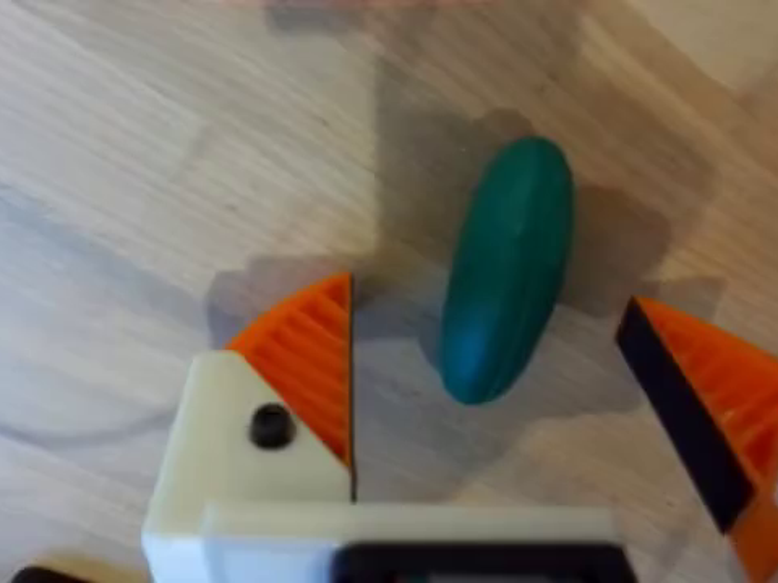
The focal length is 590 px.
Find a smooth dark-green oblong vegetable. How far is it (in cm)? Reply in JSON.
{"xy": [516, 234], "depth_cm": 16.3}
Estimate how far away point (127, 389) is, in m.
0.210
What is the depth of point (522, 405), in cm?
22.5
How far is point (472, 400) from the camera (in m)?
0.197
